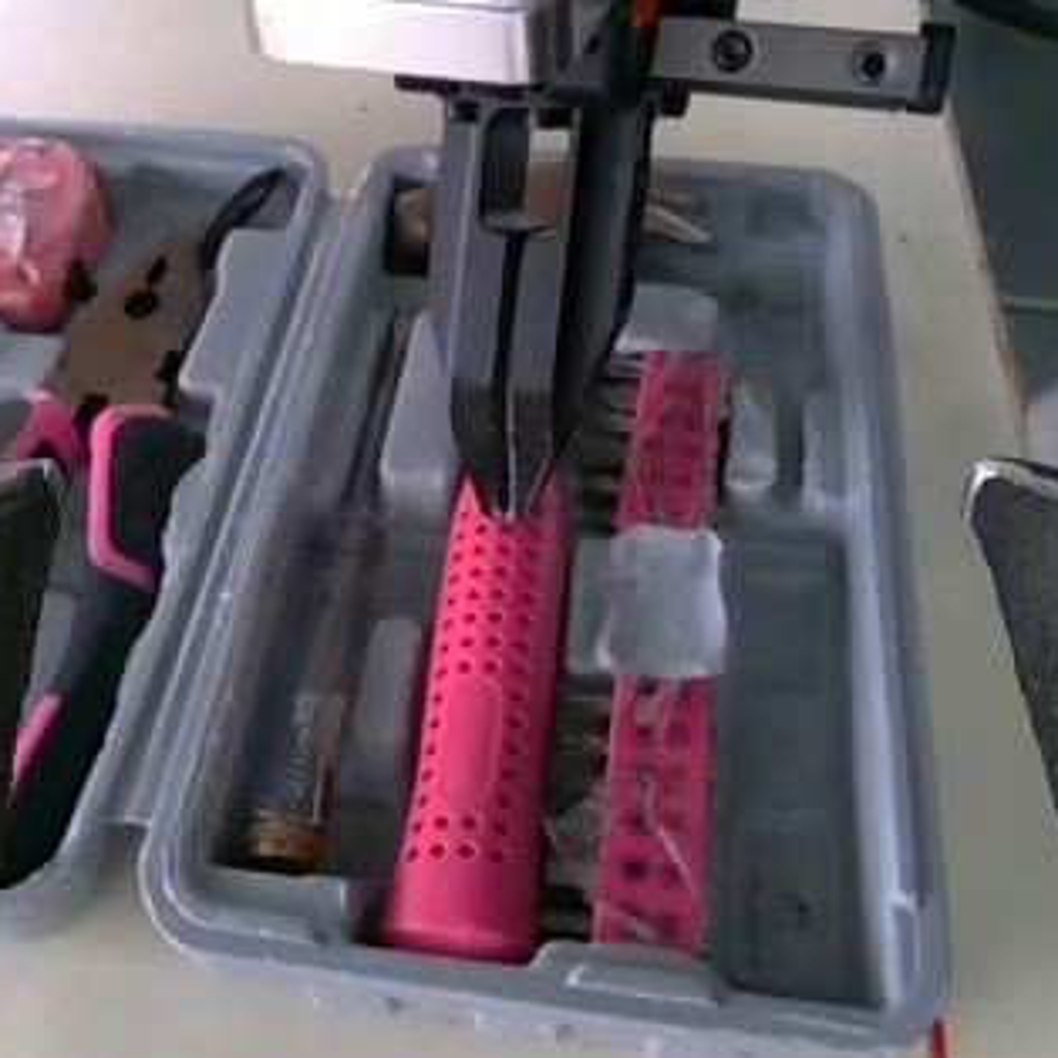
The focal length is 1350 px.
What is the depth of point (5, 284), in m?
0.303
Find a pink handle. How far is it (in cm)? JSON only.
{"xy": [466, 874], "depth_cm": 20.2}
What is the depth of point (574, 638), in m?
0.237
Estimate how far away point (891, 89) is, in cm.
19.0
